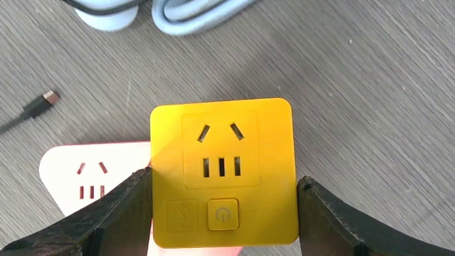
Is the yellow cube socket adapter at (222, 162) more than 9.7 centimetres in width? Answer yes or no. No.
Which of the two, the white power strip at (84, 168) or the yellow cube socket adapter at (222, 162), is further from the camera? The white power strip, it's more distant.
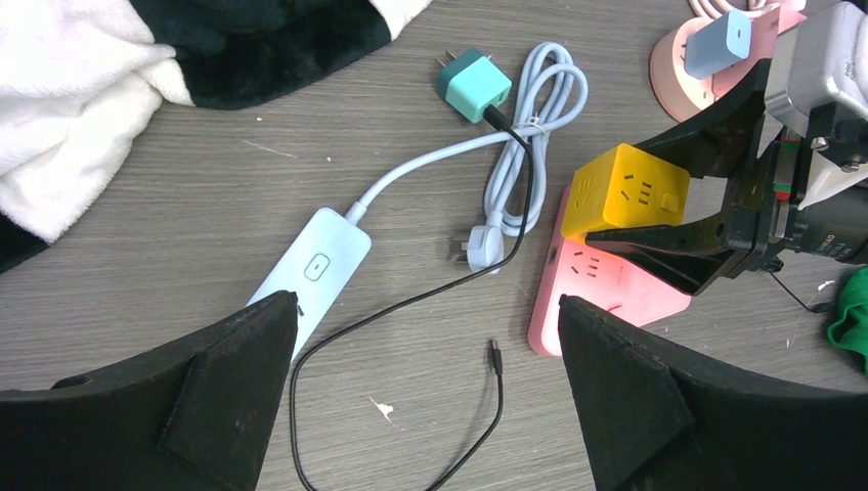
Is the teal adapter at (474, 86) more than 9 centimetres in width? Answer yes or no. No.
